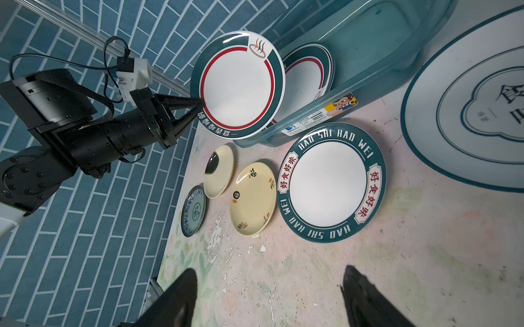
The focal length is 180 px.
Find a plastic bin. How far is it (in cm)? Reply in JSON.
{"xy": [375, 34], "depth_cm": 32.1}
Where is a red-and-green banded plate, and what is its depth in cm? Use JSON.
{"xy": [239, 75], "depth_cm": 34.5}
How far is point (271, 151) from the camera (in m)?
0.432
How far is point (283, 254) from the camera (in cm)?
32.9
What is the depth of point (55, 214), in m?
0.554
